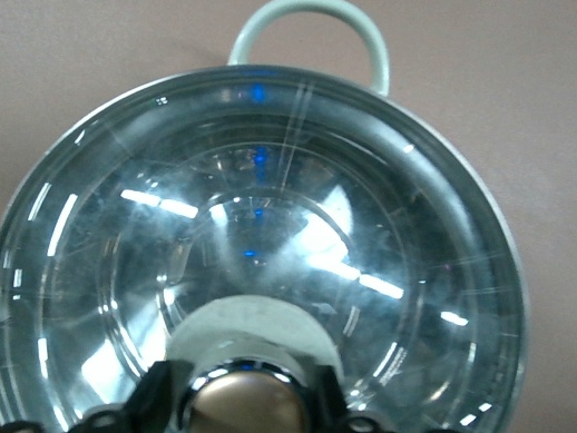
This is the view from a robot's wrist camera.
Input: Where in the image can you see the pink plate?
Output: Not found.
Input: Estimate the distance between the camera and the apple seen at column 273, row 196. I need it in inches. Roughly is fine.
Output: No apple in this image.
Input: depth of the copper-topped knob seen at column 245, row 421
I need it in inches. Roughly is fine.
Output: 5
